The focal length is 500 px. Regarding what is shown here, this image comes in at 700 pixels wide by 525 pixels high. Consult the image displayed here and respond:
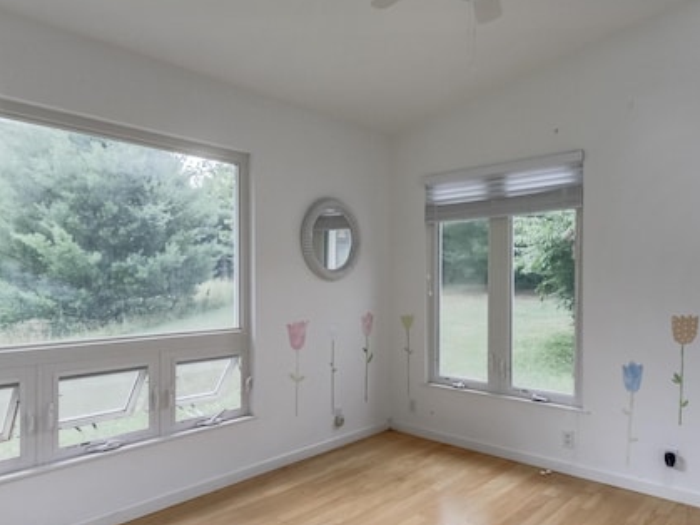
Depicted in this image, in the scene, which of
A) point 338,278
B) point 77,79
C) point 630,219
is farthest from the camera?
point 338,278

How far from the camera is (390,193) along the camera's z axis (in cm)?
437

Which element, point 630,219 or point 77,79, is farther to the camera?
point 630,219

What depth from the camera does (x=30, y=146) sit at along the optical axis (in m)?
2.45

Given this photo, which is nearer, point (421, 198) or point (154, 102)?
point (154, 102)

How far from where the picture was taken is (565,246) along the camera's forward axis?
3.45 m

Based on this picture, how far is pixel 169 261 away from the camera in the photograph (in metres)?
2.93

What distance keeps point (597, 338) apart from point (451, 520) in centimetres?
151

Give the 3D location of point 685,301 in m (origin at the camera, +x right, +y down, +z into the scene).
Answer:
(1.96, 0.24, 2.92)

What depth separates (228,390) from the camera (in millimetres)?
3216

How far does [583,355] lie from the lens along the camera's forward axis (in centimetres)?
328

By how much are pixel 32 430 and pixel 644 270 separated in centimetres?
351

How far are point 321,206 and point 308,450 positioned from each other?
181cm

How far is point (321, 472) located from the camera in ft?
10.9

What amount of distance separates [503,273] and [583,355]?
0.79 metres

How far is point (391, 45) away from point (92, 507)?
3.06m

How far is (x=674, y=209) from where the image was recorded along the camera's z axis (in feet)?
9.78

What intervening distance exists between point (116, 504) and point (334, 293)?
202cm

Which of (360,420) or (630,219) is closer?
(630,219)

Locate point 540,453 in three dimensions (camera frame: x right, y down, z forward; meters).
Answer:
(1.34, 1.35, 3.43)

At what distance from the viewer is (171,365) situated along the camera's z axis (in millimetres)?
2904

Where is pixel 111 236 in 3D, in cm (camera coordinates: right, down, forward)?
(-129, -13, 268)

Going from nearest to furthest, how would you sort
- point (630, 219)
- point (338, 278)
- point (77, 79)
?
point (77, 79) < point (630, 219) < point (338, 278)
